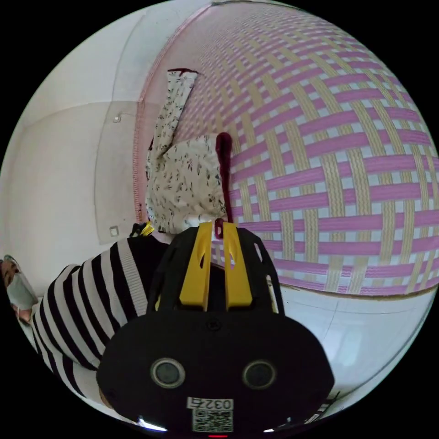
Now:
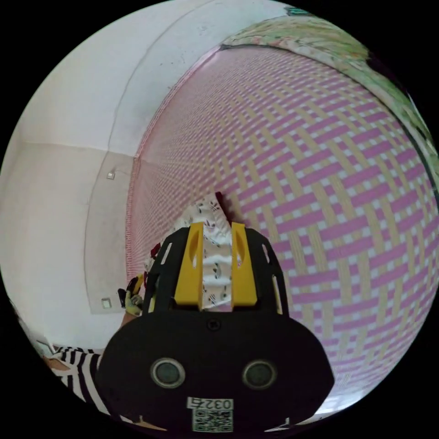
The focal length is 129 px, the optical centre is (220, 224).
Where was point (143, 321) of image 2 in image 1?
on the gripper
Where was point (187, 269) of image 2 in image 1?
moved
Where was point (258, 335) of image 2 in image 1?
on the gripper
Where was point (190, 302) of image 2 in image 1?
on the gripper
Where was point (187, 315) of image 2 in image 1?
on the gripper
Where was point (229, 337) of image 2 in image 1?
on the gripper
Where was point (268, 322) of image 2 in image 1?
on the gripper
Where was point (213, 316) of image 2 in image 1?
on the gripper
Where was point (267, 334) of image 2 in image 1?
on the gripper
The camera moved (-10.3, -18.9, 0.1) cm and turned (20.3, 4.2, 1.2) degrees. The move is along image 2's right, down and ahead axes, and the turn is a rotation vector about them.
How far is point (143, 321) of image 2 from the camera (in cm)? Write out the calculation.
In image 1: it moves with the camera, so can't triangulate
Estimated depth ≈ 4.1 cm
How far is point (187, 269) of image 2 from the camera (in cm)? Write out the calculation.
In image 1: it moved, so can't triangulate
Estimated depth ≈ 7.3 cm
